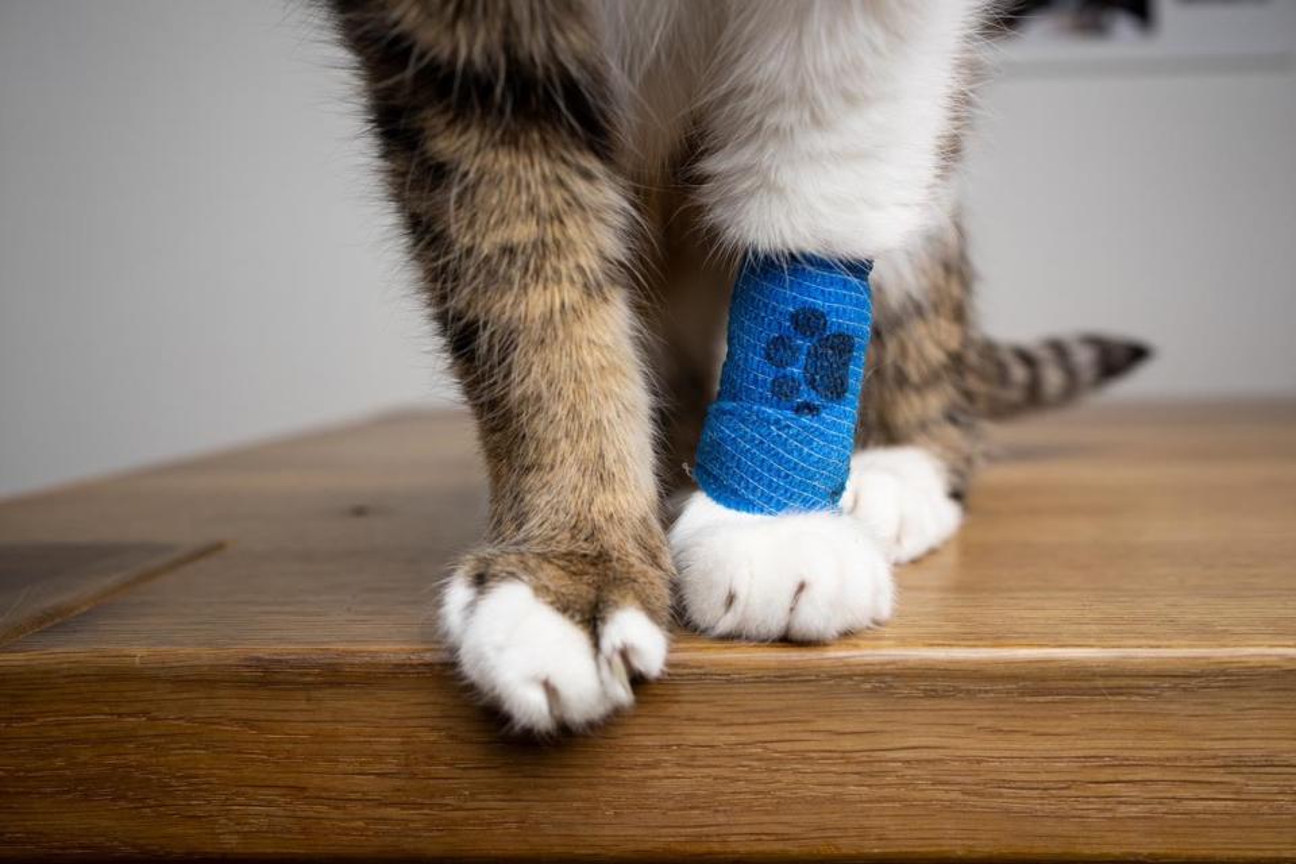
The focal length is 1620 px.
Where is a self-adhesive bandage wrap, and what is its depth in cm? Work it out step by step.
Location: (789, 385)
Edge pixels: (759, 512), (816, 258)
Span in pixels = sqrt((816 - 759)^2 + (512 - 258)^2) = 260 px
Real span: about 4.9 cm
Distance = focal length * real span / span in pixels = 1620 * 4.9 / 260 = 30.5 cm
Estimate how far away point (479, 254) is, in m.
0.293
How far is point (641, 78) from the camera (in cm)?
31.5
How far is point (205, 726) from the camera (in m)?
0.276
